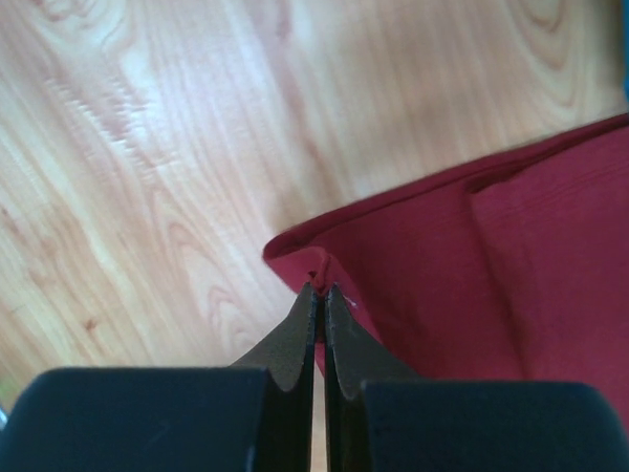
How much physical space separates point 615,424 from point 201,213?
0.207m

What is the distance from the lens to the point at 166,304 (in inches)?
9.36

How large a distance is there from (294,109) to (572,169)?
144 millimetres

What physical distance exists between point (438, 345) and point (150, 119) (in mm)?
202

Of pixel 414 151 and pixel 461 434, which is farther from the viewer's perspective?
pixel 414 151

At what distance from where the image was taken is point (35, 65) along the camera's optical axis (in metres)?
0.192

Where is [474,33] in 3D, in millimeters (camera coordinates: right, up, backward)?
(73, 93, -186)

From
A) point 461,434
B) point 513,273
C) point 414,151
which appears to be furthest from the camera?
point 513,273

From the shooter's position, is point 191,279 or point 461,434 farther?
point 191,279

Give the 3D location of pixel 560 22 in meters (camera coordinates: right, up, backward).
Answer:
(0.113, 0.098, -0.184)

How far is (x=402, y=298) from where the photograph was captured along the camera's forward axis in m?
0.233

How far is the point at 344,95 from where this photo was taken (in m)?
0.196

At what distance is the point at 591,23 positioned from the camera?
7.26 inches

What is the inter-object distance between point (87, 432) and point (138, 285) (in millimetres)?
220

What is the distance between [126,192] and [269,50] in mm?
102

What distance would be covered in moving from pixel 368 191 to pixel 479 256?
73mm

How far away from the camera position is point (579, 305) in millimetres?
235

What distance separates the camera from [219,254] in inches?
8.91

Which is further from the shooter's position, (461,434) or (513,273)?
(513,273)

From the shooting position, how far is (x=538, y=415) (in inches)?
1.21

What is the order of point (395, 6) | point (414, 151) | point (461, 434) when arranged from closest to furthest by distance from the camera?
1. point (461, 434)
2. point (395, 6)
3. point (414, 151)

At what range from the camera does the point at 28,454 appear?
30 millimetres

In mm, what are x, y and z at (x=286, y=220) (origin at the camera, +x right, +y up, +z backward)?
(-15, 8, -219)
